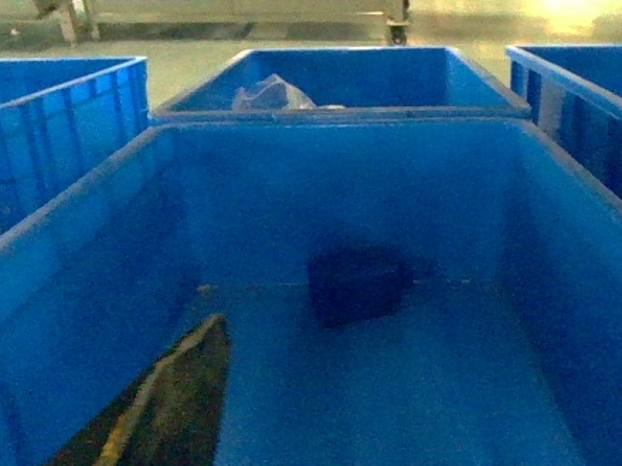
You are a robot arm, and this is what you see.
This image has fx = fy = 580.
Give the fingertip-relative position of the large blue bin at pixel column 496, row 407, gripper frame.
(A) 0.067 metres to the left; 0.240 metres down; 0.188 metres forward
(B) 0.067 metres to the right; 0.240 metres up; 0.188 metres forward
(C) 0.067 metres to the left; 0.240 metres up; 0.188 metres forward
(D) 0.067 metres to the right; 0.240 metres down; 0.188 metres forward

D

